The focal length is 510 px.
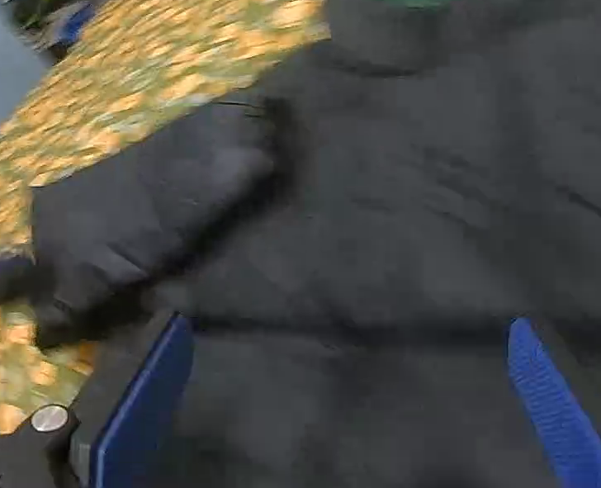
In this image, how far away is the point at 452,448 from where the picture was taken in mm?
175

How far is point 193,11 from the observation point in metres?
0.751

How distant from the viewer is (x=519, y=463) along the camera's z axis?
160 mm

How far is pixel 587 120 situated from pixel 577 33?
63mm

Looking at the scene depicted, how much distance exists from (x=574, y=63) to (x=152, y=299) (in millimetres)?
299

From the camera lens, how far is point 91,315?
38.0 centimetres

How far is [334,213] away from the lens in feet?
0.889

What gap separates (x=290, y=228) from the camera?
28.4 centimetres

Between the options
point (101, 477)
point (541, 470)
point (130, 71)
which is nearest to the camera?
point (101, 477)

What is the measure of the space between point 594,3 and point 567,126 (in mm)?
89

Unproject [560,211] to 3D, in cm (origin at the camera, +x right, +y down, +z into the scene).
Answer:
(10.4, -1.1, 18.8)

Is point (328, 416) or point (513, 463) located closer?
point (513, 463)

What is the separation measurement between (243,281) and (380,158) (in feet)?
0.331

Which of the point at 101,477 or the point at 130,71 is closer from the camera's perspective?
the point at 101,477

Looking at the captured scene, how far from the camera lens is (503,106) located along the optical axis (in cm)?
23.7

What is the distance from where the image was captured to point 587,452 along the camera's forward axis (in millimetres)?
67

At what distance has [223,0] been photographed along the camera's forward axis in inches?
27.12

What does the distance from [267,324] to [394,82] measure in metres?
0.164

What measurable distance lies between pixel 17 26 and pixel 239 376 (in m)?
2.182

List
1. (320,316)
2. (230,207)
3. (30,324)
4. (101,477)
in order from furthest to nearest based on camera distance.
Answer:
(30,324) > (230,207) > (320,316) > (101,477)

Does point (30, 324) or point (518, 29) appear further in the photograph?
point (30, 324)

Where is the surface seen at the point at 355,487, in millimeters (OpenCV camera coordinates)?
(19, 95, 181)

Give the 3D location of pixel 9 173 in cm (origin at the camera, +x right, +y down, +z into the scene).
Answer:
(-58.4, -11.9, 89.6)
